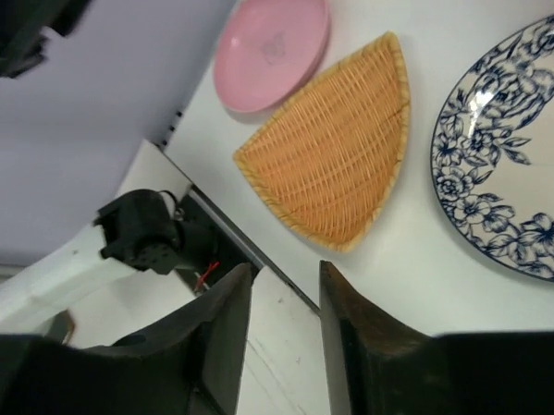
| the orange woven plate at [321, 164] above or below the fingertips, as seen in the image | above |
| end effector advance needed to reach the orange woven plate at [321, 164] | 24 centimetres |
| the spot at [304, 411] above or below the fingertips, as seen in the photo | below |
